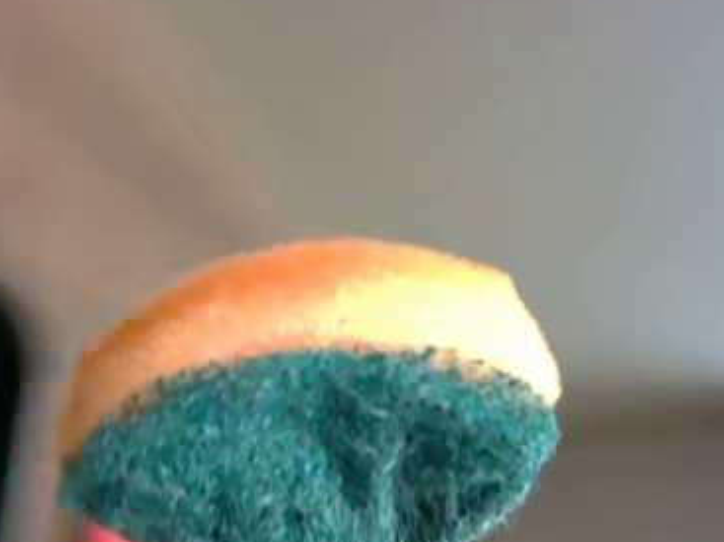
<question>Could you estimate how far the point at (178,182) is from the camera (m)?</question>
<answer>~0.414 m</answer>
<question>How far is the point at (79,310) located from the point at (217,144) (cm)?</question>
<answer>~21.1 cm</answer>
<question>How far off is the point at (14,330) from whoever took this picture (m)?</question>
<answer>~0.222 m</answer>
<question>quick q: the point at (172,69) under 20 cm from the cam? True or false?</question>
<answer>False</answer>
